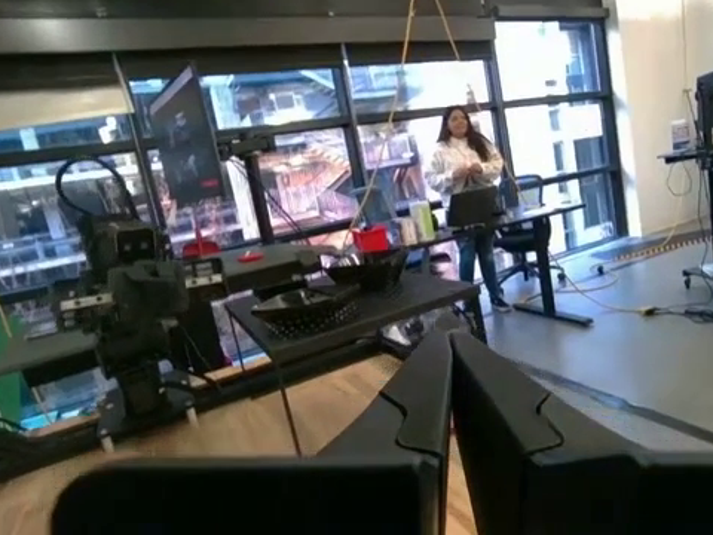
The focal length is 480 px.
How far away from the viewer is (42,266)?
128.06 inches

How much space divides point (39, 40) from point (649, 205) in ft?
16.075

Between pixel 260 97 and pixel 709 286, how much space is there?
3.539 m

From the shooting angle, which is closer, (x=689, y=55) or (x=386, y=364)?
(x=386, y=364)

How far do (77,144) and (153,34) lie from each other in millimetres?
862

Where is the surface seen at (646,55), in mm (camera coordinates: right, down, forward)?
(2684, -1962, 4176)

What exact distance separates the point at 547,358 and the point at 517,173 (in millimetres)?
2041

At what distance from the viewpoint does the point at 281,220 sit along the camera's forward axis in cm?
368.6

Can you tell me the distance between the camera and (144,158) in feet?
11.014

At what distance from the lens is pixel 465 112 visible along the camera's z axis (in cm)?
364.3

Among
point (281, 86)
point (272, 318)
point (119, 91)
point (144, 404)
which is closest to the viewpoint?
point (272, 318)

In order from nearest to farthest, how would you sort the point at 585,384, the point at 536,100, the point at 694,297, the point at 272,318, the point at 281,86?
the point at 272,318
the point at 585,384
the point at 694,297
the point at 281,86
the point at 536,100

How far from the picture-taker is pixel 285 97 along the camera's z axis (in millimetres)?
3680

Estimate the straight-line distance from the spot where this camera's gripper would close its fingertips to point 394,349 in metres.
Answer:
0.704

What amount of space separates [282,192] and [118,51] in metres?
1.356

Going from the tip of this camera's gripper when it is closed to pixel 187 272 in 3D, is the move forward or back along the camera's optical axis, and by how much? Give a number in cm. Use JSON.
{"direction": "forward", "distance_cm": 50.2}

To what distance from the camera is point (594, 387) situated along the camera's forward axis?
7.526 ft

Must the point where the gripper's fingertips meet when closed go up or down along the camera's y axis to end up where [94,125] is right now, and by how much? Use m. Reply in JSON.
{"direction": "up", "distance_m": 0.936}

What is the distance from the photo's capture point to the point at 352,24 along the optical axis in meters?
3.676

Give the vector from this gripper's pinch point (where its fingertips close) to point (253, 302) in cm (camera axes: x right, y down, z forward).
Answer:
(-16.6, 3.1, 59.7)

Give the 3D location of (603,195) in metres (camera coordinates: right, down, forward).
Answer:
(2.395, -0.698, 4.437)

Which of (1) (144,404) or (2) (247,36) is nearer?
(1) (144,404)

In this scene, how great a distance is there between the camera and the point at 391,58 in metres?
3.864

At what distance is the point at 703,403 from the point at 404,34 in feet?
10.726

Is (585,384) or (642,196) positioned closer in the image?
(585,384)

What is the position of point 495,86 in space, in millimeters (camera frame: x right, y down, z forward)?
(1216, -1574, 4099)

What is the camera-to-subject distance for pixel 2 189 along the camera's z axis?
3182mm
